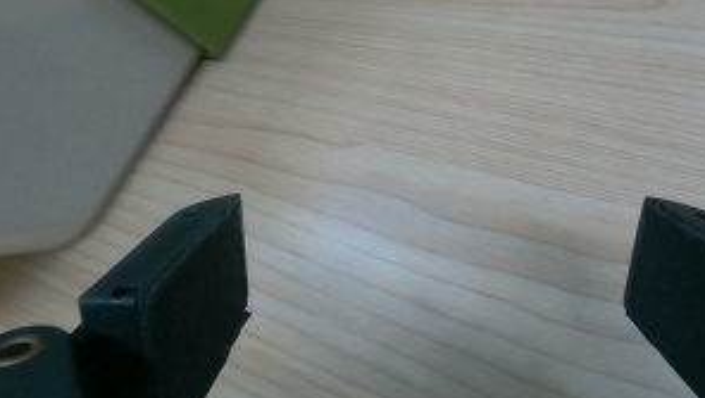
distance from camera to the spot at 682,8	18.2 centimetres
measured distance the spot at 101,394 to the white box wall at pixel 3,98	10.7 centimetres
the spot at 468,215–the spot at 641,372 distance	6.1 centimetres
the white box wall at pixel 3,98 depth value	14.0 centimetres
